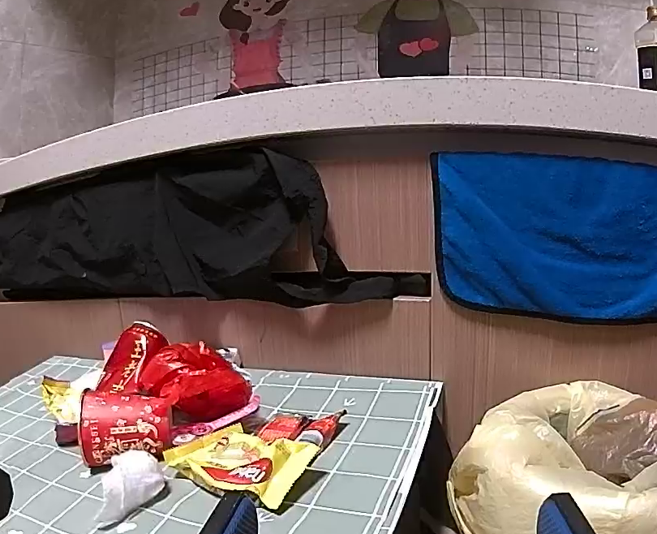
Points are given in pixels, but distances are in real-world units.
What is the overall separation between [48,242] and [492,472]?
70.1cm

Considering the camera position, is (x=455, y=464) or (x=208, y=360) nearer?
(x=455, y=464)

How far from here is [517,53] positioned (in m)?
0.98

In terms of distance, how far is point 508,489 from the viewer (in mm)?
336

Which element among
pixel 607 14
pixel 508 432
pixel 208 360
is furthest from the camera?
pixel 607 14

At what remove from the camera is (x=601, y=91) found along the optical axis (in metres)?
0.43

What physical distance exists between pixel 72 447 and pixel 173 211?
1.012 feet

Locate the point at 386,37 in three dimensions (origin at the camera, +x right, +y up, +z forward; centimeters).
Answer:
(11.5, 53.5, 106.2)

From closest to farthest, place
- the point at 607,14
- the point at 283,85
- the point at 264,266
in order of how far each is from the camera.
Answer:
the point at 264,266, the point at 607,14, the point at 283,85

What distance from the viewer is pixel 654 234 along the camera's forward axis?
1.453 feet

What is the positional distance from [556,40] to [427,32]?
0.28 meters

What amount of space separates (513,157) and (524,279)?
5.06 inches

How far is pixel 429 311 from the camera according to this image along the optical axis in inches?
21.38

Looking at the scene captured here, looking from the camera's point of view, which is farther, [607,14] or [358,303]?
[607,14]

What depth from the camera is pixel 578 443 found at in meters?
0.45

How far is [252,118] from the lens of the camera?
1.803ft

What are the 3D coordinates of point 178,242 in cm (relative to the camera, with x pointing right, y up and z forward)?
(-18.9, 3.6, 60.9)

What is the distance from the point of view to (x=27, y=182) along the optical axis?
681 mm

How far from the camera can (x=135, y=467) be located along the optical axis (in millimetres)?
333

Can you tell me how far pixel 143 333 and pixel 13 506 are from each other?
237 millimetres

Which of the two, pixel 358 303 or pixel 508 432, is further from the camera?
pixel 358 303

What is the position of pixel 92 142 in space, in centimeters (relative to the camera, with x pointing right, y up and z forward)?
(-32.7, 18.5, 62.6)

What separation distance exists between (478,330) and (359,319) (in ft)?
0.45
